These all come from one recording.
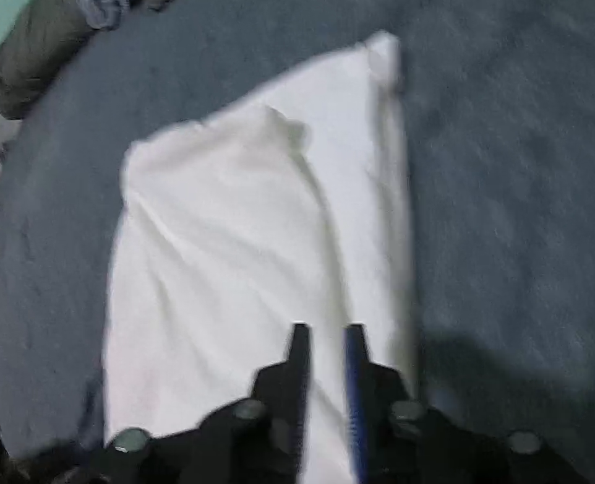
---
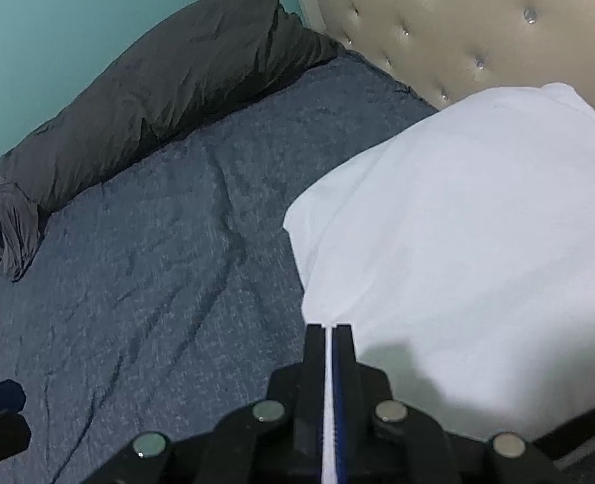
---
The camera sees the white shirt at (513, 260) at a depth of 0.130 metres.
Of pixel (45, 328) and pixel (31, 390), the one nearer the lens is pixel (31, 390).
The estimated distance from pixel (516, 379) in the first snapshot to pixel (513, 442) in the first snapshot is 0.076 metres.
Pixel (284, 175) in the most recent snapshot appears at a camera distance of 0.685 metres.
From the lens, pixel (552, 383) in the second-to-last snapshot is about 0.114 metres away.
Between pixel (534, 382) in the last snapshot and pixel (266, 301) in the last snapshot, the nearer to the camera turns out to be pixel (534, 382) in the last snapshot.
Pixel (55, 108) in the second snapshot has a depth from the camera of 0.972 metres.
